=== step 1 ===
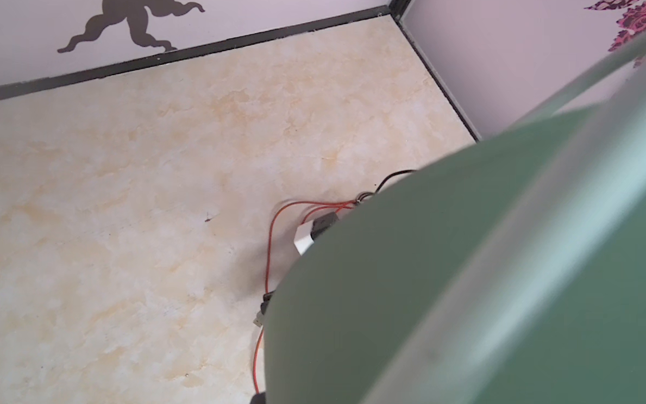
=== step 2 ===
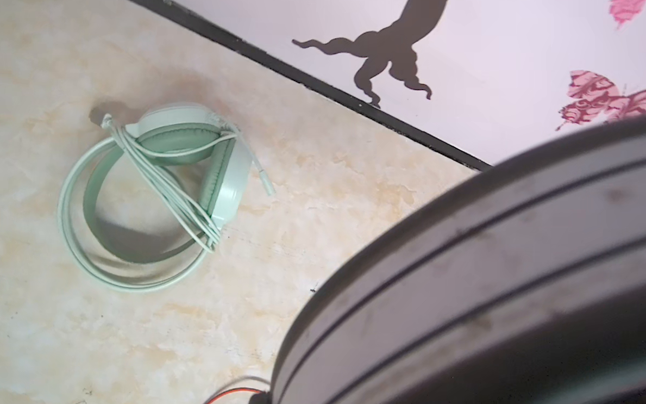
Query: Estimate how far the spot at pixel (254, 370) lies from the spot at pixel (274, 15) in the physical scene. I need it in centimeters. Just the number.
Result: 47
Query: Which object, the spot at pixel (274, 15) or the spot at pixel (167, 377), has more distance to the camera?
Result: spot at pixel (274, 15)
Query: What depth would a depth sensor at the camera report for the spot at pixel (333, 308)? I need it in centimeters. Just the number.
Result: 7
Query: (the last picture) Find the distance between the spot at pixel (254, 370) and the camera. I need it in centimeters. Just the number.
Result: 46
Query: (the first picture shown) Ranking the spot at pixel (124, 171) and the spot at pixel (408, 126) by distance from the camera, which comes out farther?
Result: spot at pixel (408, 126)
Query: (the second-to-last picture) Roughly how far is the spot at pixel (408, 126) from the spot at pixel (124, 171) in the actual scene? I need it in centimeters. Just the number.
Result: 53
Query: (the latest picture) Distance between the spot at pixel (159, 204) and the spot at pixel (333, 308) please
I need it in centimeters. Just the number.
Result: 43
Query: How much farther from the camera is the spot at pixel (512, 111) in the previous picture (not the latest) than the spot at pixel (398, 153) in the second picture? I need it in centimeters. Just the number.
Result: 13
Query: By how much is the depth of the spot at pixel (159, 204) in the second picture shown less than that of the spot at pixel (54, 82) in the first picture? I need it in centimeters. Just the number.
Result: 11
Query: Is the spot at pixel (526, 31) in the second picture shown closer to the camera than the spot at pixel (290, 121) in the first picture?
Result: yes
